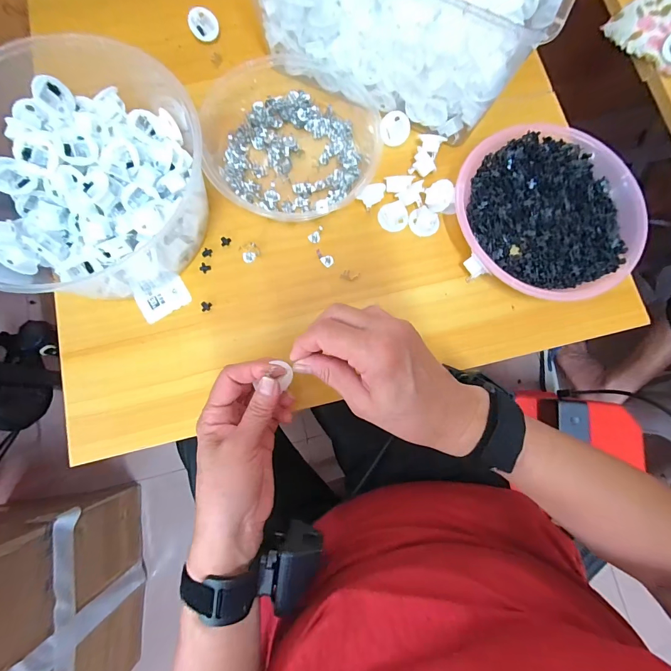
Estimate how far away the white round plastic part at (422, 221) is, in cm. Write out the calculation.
Edge pixels: (408, 221), (440, 221)
Actual size ~ 3.5 cm
Size in the image = 440 - 408 = 32 px
Focal length ~ 350 px
Distance from the camera = focal length * actual size / size in the image = 350 * 3.5 / 32 = 38.3 cm
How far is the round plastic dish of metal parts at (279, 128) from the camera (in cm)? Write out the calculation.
Edge pixels: (202, 137), (380, 137)
Actual size ~ 19.4 cm
Size in the image = 380 - 202 = 178 px
Distance from the camera = focal length * actual size / size in the image = 350 * 19.4 / 178 = 38.1 cm
